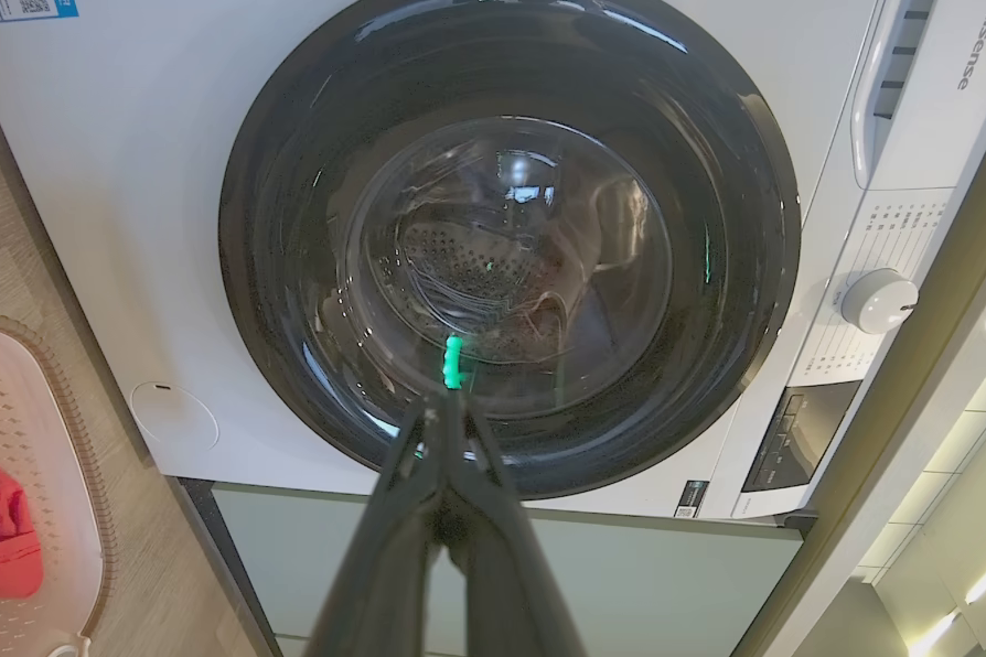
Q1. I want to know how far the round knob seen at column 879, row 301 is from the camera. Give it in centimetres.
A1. It's roughly 42.2 cm from the lens.

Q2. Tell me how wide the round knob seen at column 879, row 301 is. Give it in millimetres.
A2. 49 mm

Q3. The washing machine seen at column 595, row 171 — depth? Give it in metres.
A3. Looks like 0.426 m.

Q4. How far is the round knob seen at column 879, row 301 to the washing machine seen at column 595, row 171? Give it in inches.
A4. Roughly 9.8 in in a straight line.

